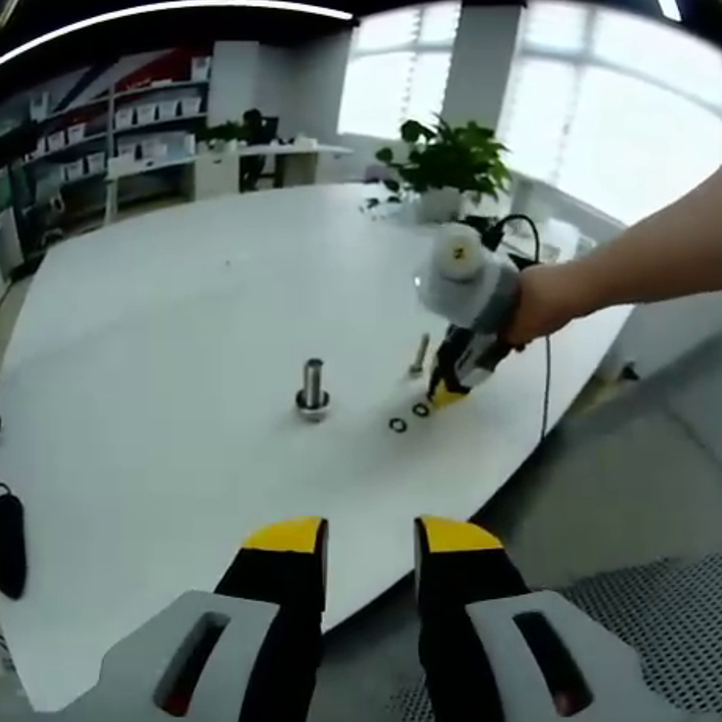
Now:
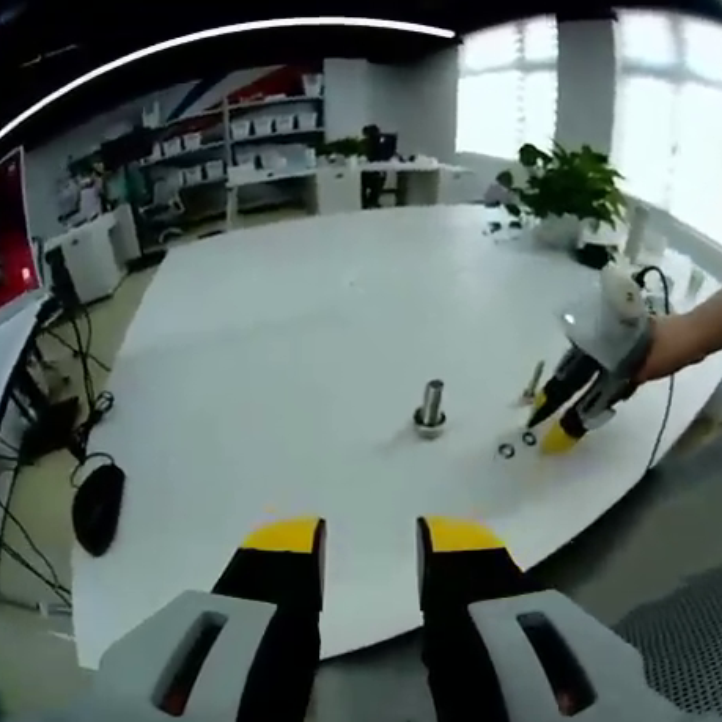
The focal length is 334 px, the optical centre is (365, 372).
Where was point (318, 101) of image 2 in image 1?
[204, 85]
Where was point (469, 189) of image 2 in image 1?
[348, 169]
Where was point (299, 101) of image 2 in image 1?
[185, 86]
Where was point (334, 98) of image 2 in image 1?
[220, 82]
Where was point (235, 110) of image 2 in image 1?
[120, 98]
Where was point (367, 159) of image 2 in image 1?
[246, 143]
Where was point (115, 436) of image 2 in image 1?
[7, 461]
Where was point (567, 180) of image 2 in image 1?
[448, 154]
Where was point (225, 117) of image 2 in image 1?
[110, 106]
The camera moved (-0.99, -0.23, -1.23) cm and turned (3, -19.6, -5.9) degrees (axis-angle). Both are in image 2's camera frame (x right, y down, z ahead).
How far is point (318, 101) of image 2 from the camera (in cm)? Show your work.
Match in image 1: (204, 85)
Lens distortion: too large to triangulate
Estimated depth ~ 382.1 cm
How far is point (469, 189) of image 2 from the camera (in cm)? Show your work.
Match in image 1: (348, 169)
Lens distortion: too large to triangulate
Estimated depth ~ 320.7 cm
